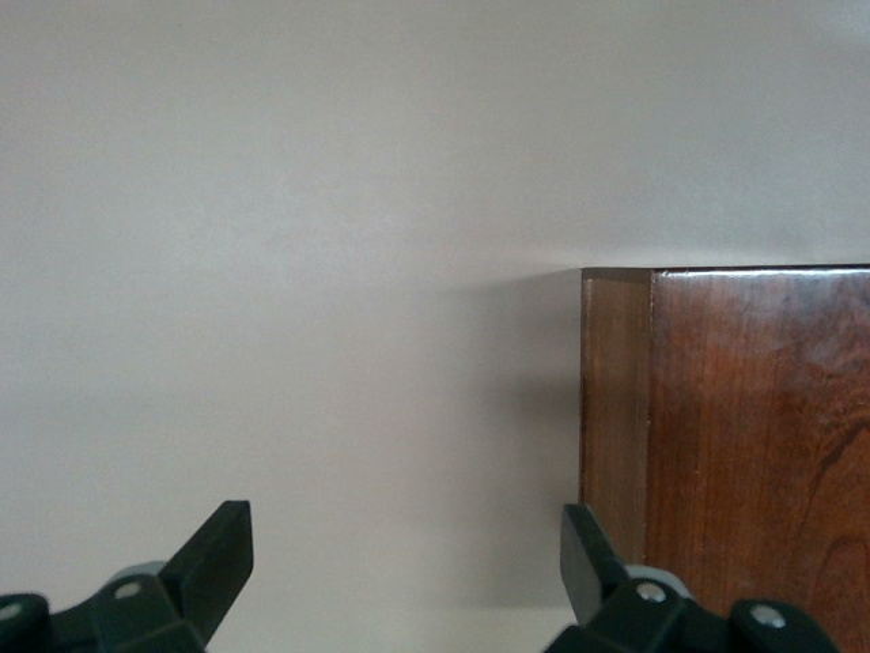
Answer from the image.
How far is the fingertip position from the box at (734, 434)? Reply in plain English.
The box at (734, 434) sits 13 inches from the gripper's fingertips.

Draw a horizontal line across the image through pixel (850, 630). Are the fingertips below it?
No.

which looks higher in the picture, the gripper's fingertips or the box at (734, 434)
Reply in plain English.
The box at (734, 434) is higher in the picture.

